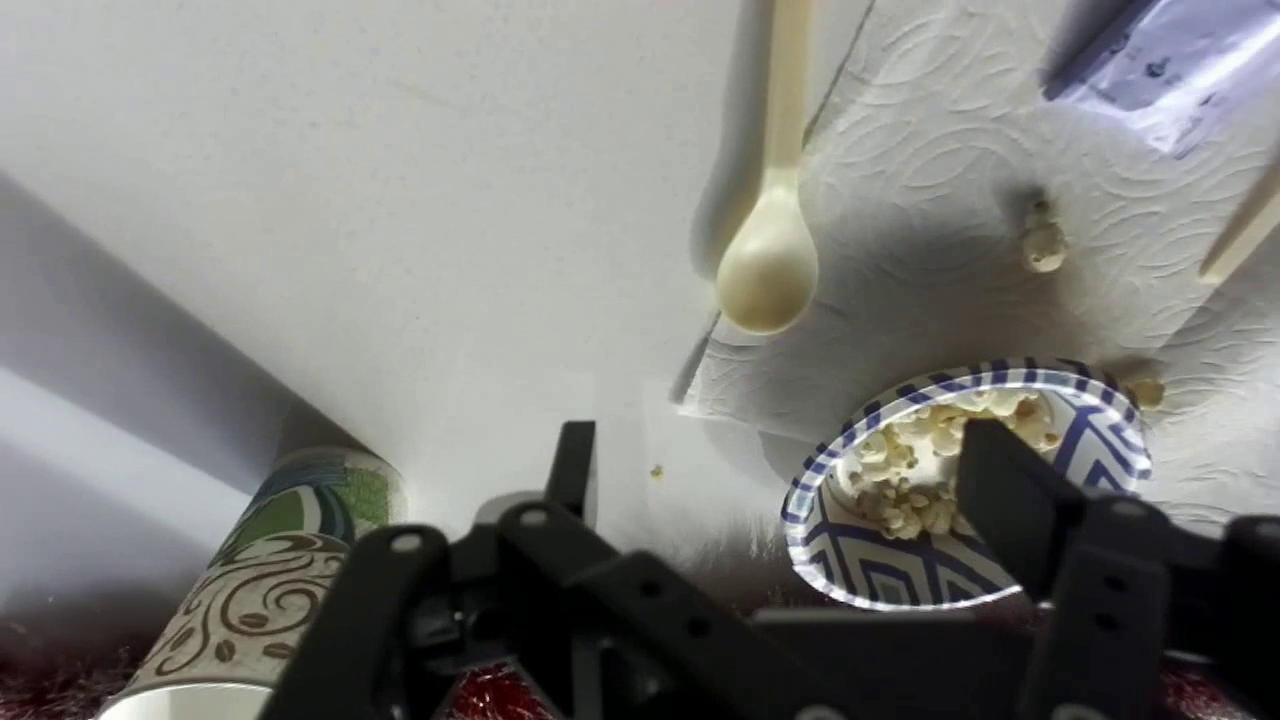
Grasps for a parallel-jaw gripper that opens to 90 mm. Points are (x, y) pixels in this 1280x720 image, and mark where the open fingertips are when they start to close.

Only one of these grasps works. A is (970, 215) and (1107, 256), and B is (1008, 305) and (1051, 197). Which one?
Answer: A

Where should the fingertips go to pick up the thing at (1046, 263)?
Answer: [[993, 238], [1078, 247]]

